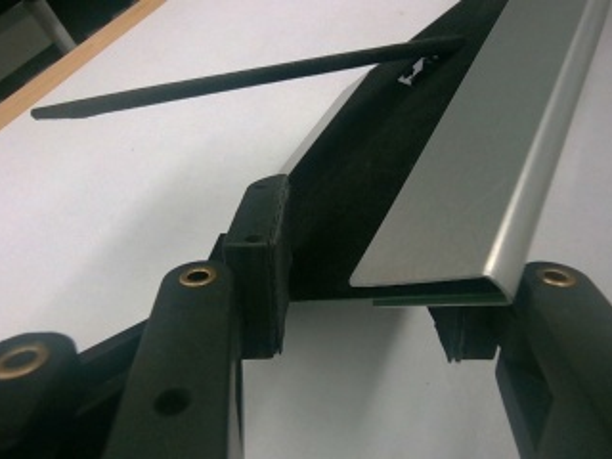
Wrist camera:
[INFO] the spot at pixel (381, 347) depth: 15.4 cm
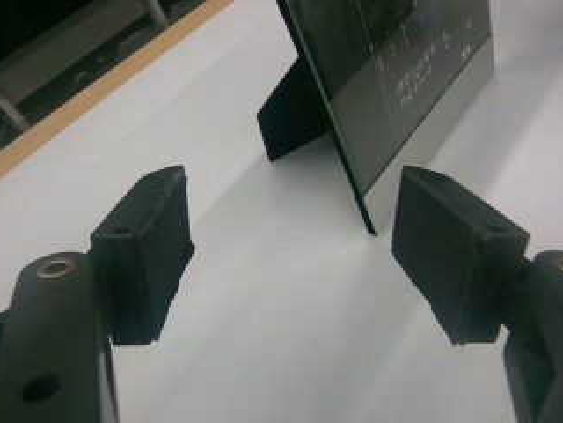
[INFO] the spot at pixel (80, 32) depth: 154.7 cm
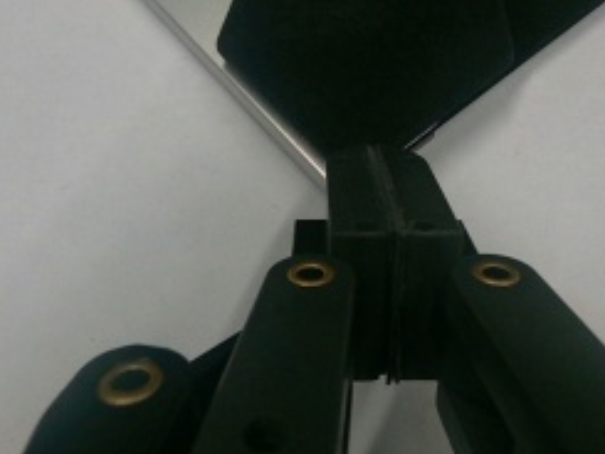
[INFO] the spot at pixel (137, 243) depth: 11.4 cm
